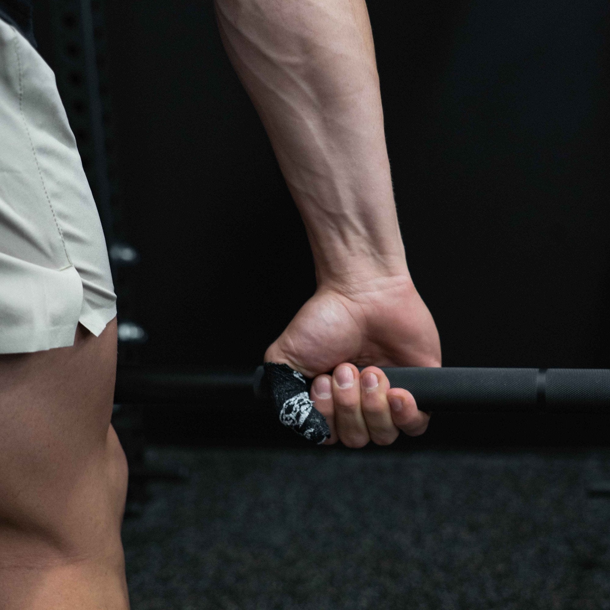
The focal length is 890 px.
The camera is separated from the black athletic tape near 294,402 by 57.4 cm.
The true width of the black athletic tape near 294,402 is 2.5 cm.
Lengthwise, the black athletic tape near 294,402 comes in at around 6.3 cm.
